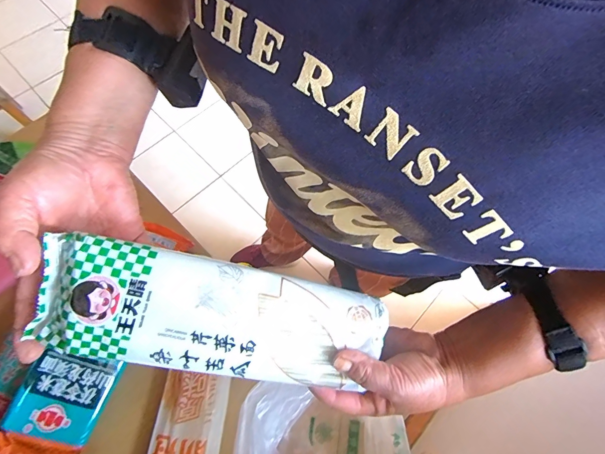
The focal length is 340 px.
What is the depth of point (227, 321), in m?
0.26
